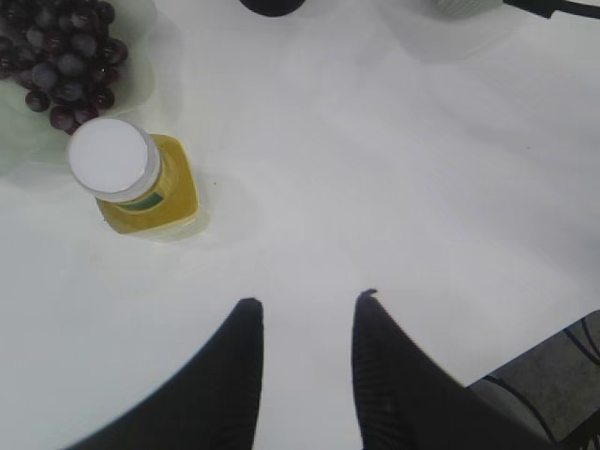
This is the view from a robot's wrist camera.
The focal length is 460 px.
How far away does pixel (432, 73) sit from the point where this was shot? Tell me briefly. Answer: 46.7 cm or so.
What's the depth to pixel (60, 399)? Answer in a sentence. Answer: Its depth is about 39.8 cm.
What's the z-distance of pixel (236, 397) from the camera? Tell me briefly. Answer: Maybe 8.2 cm.
From the viewpoint of this shot, is pixel (276, 329) under 100 cm away? Answer: Yes.
Straight-line distance, pixel (461, 74) to pixel (341, 262)? Tell me briefly. Answer: Roughly 22.7 cm in a straight line.
i need the depth for pixel (341, 262)
Tell me briefly. Answer: Approximately 43.6 cm.
distance camera pixel (266, 76)
Tell me briefly. Answer: Depth: 44.8 cm.
What's the z-distance of pixel (461, 74) from the camera? Tell me briefly. Answer: About 47.1 cm from the camera.
